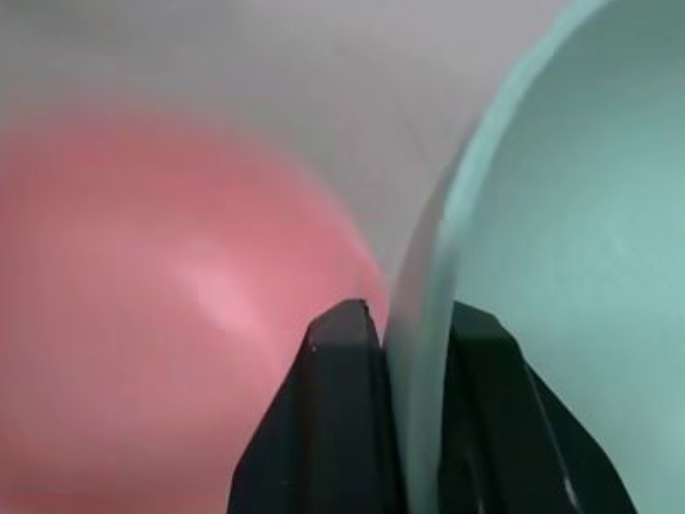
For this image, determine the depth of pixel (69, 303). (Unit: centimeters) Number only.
20.4
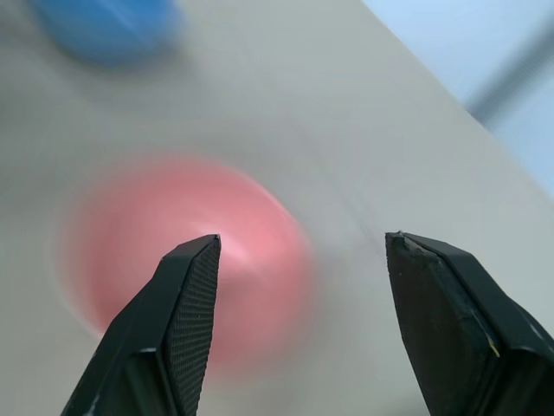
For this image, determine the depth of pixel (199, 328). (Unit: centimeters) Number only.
7.7
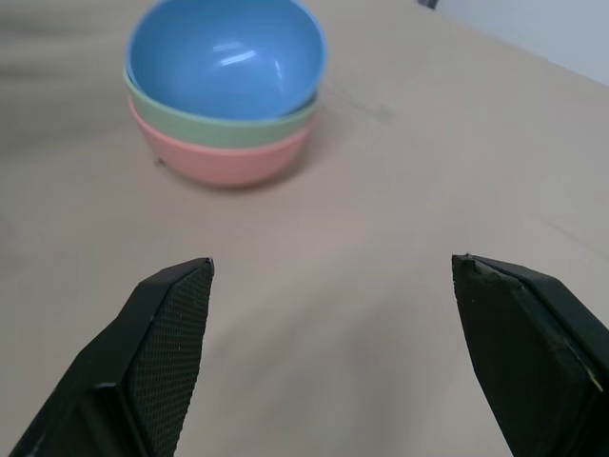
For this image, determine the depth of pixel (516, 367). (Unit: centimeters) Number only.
6.9
